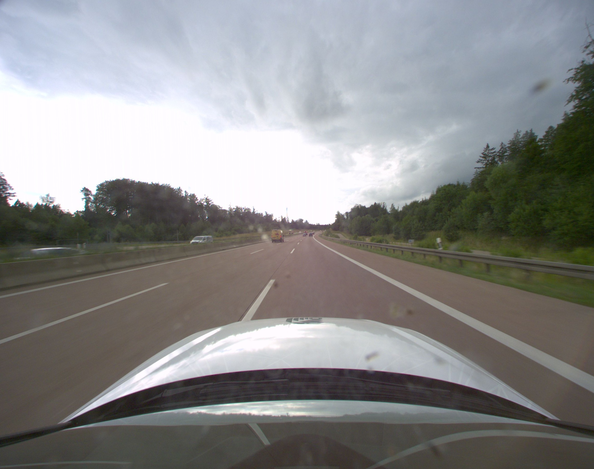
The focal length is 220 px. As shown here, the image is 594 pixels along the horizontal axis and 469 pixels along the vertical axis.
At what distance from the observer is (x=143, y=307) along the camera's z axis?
4766 millimetres

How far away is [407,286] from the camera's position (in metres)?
6.35

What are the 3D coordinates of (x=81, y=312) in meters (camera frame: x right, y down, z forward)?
(-4.56, 1.62, 4.62)

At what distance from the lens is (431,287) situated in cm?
620

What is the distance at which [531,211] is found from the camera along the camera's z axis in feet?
97.7

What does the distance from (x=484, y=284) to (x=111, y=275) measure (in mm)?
13406

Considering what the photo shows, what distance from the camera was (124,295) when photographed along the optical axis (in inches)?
234

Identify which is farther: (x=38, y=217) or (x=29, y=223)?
(x=38, y=217)

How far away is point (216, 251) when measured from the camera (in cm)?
2315

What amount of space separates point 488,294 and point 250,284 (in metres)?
6.38

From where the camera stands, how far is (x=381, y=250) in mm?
18088

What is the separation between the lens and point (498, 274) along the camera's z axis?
7.28 meters

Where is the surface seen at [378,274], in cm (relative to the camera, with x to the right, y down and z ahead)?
(290, 152, 829)

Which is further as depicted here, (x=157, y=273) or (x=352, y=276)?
(x=157, y=273)

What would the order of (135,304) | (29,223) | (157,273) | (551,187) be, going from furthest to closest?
(29,223)
(551,187)
(157,273)
(135,304)

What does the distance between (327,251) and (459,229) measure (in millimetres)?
48404

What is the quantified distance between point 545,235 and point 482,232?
804 cm

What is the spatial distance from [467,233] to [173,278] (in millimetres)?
54127

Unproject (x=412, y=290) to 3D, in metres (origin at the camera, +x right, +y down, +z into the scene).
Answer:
(2.99, 1.51, 5.97)

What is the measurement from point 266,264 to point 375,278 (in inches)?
236

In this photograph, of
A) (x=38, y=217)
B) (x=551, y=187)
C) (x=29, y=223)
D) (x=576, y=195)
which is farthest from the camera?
(x=38, y=217)

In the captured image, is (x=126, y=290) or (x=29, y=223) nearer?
(x=126, y=290)

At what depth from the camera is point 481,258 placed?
310 inches
